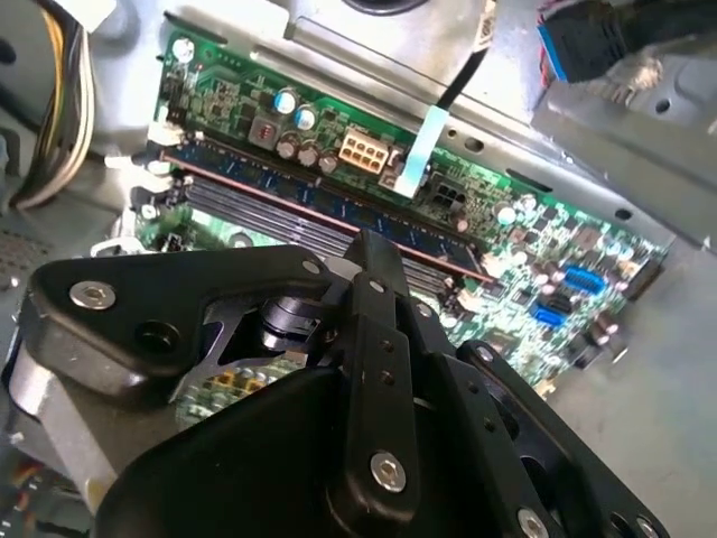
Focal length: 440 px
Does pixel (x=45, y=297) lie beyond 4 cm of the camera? yes
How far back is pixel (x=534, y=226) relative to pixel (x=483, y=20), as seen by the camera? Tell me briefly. By about 5 cm.
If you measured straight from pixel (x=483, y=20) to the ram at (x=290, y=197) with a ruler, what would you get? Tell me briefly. ~9 cm
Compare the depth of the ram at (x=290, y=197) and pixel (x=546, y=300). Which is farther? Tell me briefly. Pixel (x=546, y=300) is deeper.
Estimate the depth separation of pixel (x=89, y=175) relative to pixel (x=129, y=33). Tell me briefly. It's 3 cm deeper.
